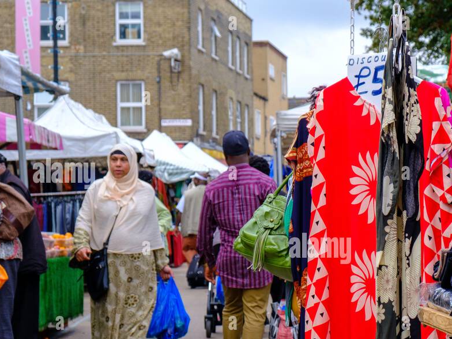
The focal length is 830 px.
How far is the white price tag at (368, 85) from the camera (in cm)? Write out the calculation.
Opposite edges: (385, 52), (379, 111)
Physical size ≈ 25.9 cm
Size in the image = √((385 − 379)² + (111 − 52)²) = 59 px
Depth = focal length × physical size ÷ size in the image = 830 × 25.9 ÷ 59 = 364.4 cm
